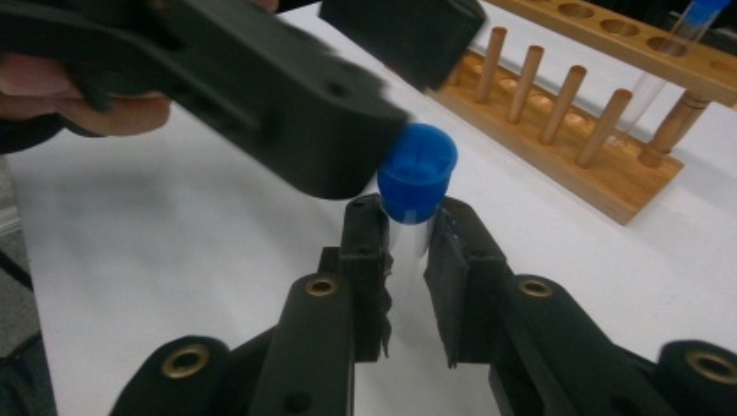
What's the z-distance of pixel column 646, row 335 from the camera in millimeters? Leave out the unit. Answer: 201
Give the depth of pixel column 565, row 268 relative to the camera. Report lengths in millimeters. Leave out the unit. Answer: 226
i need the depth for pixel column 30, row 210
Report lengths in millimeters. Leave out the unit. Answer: 246
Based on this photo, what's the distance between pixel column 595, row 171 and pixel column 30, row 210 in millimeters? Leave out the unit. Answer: 373
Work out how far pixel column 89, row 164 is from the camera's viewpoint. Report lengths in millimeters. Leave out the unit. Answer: 275
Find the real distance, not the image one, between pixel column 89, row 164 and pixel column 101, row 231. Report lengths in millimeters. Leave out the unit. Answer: 69
